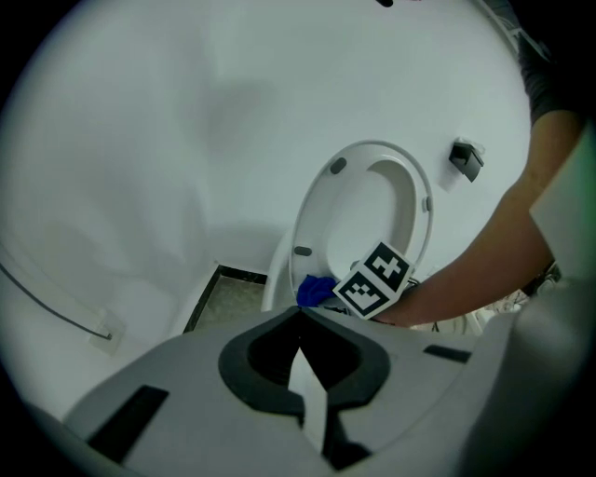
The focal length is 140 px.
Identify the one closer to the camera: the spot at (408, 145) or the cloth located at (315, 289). The cloth located at (315, 289).
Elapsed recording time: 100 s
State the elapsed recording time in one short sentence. The elapsed recording time is 100 s.
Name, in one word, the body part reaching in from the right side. Arm
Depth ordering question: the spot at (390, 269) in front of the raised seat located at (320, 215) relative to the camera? Yes.
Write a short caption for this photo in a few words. Fisheye view of a bathroom scene
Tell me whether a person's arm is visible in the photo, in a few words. Yes, on the right.
